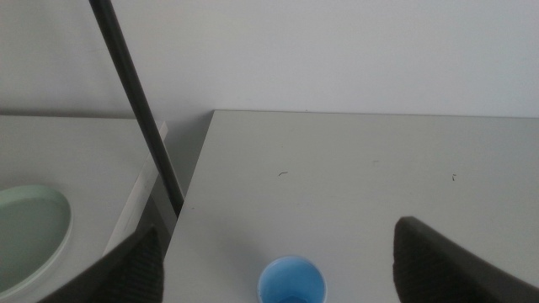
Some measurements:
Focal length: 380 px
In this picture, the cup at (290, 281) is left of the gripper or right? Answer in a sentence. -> To bring the tool in line with the cup at (290, 281), nudge it right.
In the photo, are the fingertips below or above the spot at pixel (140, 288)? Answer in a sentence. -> In the photo, the fingertips are above the spot at pixel (140, 288).
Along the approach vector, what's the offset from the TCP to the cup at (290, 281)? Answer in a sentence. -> For the fingertips to be even with the cup at (290, 281), the arm must advance 24.2 centimetres.
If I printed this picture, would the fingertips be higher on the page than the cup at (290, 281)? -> Yes.
